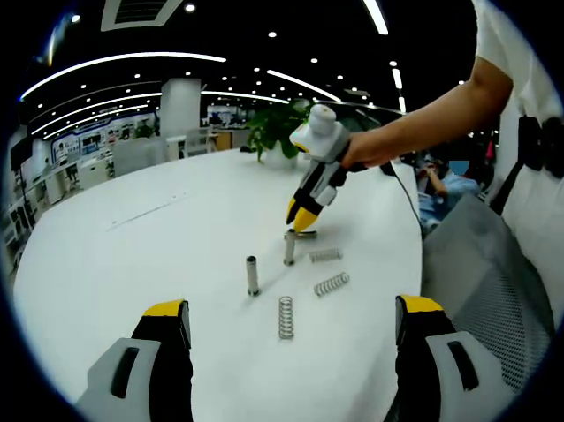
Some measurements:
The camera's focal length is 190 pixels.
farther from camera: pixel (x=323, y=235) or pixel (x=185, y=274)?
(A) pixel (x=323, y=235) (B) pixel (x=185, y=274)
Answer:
(A) pixel (x=323, y=235)
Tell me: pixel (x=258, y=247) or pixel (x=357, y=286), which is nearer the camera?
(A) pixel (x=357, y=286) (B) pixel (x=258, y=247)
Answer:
(A) pixel (x=357, y=286)
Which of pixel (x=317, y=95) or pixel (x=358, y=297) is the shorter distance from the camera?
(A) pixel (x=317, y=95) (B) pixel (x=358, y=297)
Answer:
(B) pixel (x=358, y=297)
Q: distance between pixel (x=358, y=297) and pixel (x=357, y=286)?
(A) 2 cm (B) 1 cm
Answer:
(A) 2 cm
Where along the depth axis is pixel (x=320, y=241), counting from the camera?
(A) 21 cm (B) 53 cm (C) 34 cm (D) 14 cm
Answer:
(C) 34 cm
